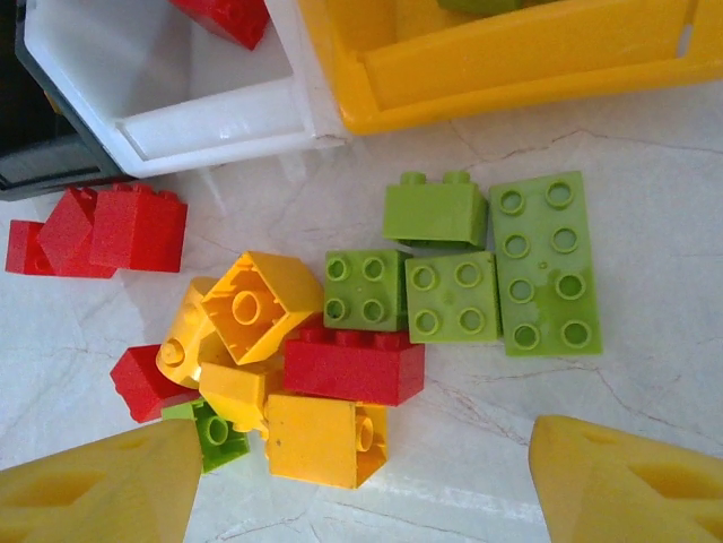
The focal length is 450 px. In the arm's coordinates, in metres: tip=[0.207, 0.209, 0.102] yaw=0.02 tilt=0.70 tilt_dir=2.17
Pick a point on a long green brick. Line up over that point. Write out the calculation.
Long green brick: at (542, 263)
Spot straight below the gripper: (460, 382)
Gap right in the picture ≈ 0.034 m
Gap up in the picture ≈ 0.044 m
Picture right, in the arm's axes = (cos(yaw), sin(yaw)) = (cos(0.02), sin(0.02)) = (1.000, 0.020)
Picture up, in the arm's axes = (-sin(yaw), cos(yaw)) = (-0.020, 1.000)
Move = gap right × picture right + gap up × picture up = 0.034 × (1.000, 0.020) + 0.044 × (-0.020, 1.000) = (0.033, 0.045) m
Goal = tip + move = (0.207, 0.209) + (0.033, 0.045) = (0.240, 0.254) m
Length of the move = √(0.033² + 0.045²) = 0.056 m
Lined up already (within 0.02 m)? 0.056 ≥ 0.02, so no
